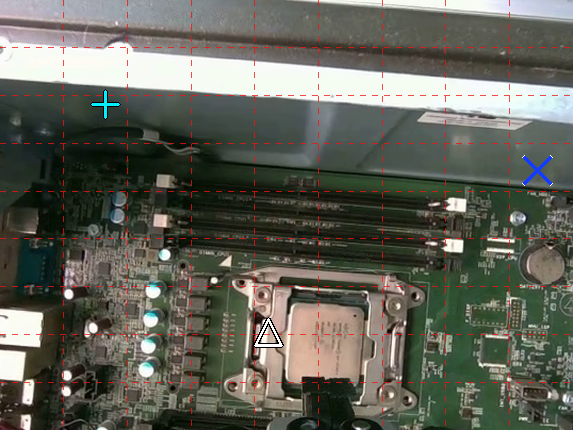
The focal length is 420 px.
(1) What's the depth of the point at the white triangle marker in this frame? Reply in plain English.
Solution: The camera's distance to the point at the white triangle marker comes out to 21.8 centimeters.
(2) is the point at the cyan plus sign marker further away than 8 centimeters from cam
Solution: yes
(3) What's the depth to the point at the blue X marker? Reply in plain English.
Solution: From the lens, the point at the blue X marker is about 18.0 centimeters away.
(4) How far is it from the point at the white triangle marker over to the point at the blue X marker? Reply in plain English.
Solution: The vector from the point at the white triangle marker to the point at the blue X marker has a length of 14.8 centimeters.
